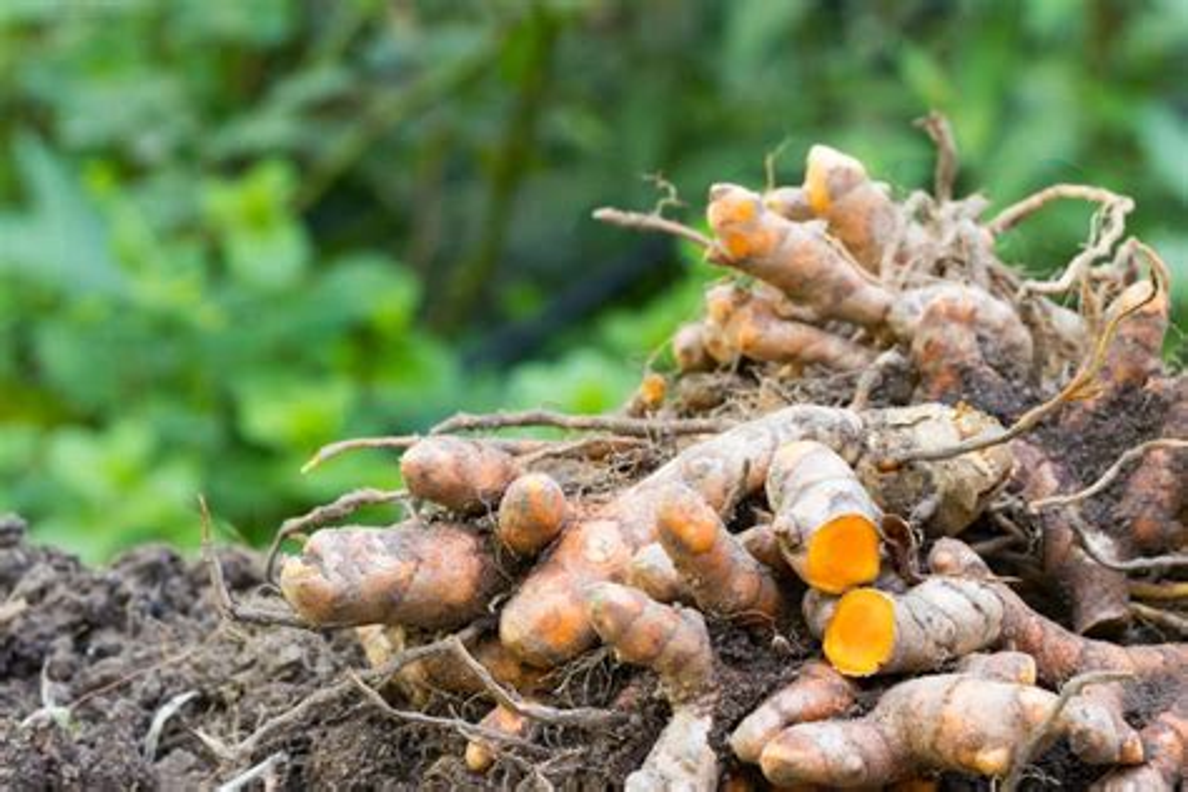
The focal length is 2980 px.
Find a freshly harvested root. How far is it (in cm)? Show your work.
Pixel: (635, 527)
Endpoints: (502, 637), (840, 409)
Size in pixels = √((840 - 502)² + (637 - 409)²) = 408 px
True size ≈ 9.7 cm
Distance = focal length × true size / size in pixels = 2980 × 9.7 / 408 = 70.8 cm
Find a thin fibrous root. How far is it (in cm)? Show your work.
Pixel: (1048, 404)
Endpoints: (888, 469), (1166, 289)
Size in pixels = √((1166 - 888)² + (469 - 289)²) = 331 px
True size ≈ 7.7 cm
Distance = focal length × true size / size in pixels = 2980 × 7.7 / 331 = 69.3 cm
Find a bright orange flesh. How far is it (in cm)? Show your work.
Pixel: (860, 632)
Endpoints: (848, 675), (875, 590)
Size in pixels = √((875 - 848)² + (675 - 590)²) = 89 px
True size ≈ 2.0 cm
Distance = focal length × true size / size in pixels = 2980 × 2.0 / 89 = 67.0 cm
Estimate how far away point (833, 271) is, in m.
0.773
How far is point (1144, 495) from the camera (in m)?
0.738
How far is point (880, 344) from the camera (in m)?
0.788
